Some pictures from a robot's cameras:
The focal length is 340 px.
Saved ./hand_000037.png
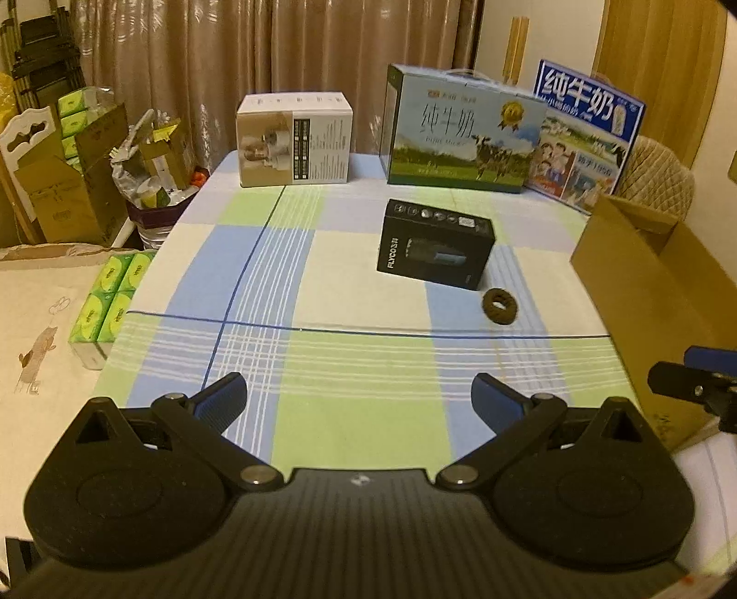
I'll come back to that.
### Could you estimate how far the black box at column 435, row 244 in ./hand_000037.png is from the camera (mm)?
Approximately 377 mm.

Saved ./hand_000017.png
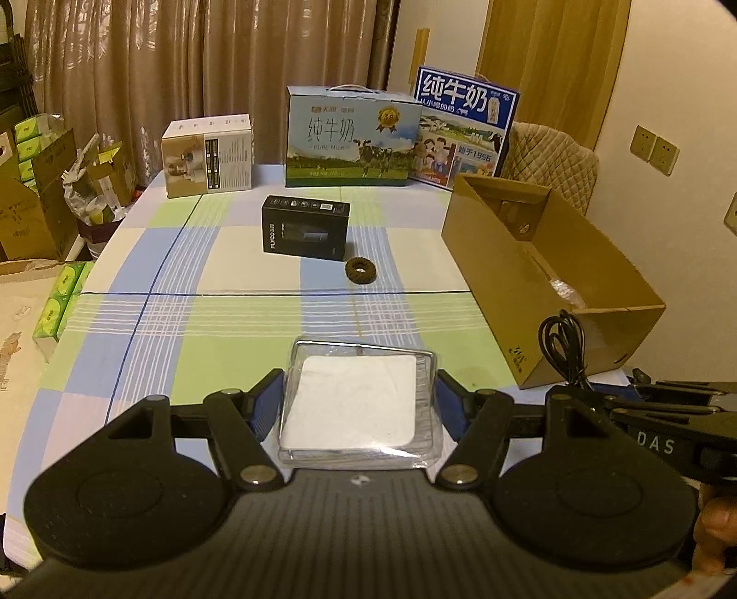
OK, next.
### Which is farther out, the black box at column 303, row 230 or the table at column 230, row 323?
Farther: the black box

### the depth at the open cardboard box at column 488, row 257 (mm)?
That's 456 mm.

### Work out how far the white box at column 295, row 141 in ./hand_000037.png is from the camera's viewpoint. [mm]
502 mm, roughly.

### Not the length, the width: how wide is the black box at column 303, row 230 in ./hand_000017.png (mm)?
About 90 mm.

